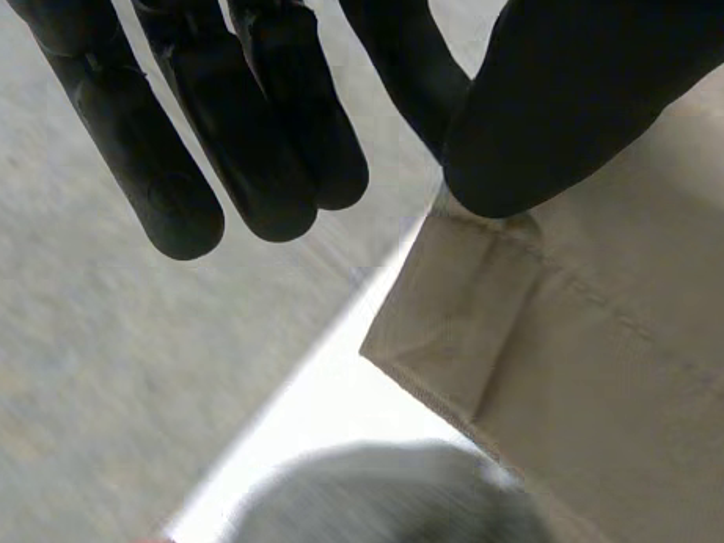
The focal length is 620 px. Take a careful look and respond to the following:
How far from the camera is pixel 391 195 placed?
0.642 metres

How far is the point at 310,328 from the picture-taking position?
617 mm

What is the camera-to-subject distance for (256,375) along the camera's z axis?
1.966ft

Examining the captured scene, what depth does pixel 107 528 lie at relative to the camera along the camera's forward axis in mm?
556

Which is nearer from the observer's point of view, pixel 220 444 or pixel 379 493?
pixel 379 493

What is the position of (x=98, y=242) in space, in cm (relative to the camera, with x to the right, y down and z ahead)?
(-23.5, -2.6, 54.2)

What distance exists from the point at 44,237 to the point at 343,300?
0.282 meters

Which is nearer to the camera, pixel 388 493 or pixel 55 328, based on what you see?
pixel 388 493

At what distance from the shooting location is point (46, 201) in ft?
1.725

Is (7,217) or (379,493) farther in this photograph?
(7,217)

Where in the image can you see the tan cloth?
(693, 400)

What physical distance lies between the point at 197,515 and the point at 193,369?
127mm

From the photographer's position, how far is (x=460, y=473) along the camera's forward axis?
24.6 centimetres

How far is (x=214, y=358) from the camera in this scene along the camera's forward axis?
0.584 m

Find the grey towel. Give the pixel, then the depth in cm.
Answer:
(382,540), 23.6 cm

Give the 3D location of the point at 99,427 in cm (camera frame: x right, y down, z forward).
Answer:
(-23.4, 14.0, 55.0)

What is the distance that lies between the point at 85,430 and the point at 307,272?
9.71 inches

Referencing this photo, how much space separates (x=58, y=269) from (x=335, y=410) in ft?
0.895

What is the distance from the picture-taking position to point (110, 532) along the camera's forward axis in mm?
557
